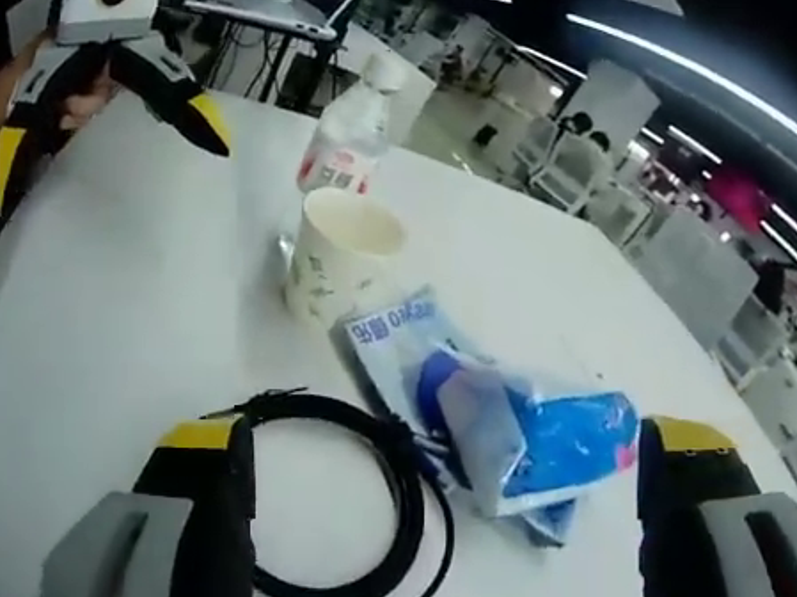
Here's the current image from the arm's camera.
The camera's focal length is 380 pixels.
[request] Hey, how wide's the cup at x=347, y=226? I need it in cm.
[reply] Somewhere near 6.2 cm.
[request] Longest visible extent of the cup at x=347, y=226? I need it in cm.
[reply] I make the cup at x=347, y=226 about 9.2 cm.
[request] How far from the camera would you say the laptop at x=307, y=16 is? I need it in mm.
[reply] Estimated at 531 mm.
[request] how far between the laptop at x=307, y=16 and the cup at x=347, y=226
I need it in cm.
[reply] Close to 50.2 cm.
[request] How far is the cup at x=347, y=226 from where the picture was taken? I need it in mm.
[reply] Roughly 264 mm from the viewpoint.
